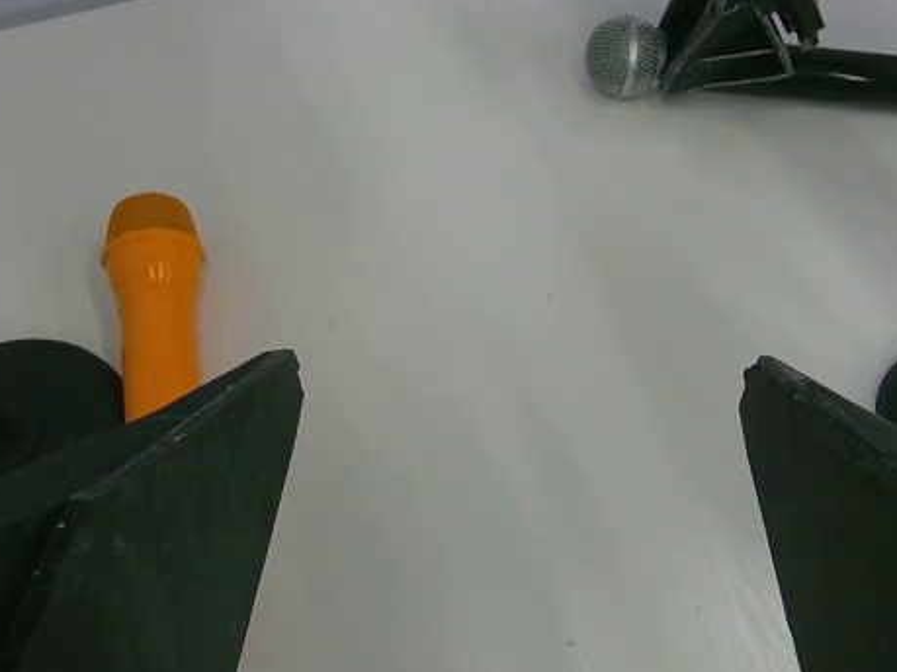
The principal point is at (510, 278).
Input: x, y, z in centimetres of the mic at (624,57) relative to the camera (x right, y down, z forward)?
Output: (7.3, -14.1, 48.8)
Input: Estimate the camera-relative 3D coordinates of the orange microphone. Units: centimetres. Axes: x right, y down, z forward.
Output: (-17.7, -1.3, 37.9)
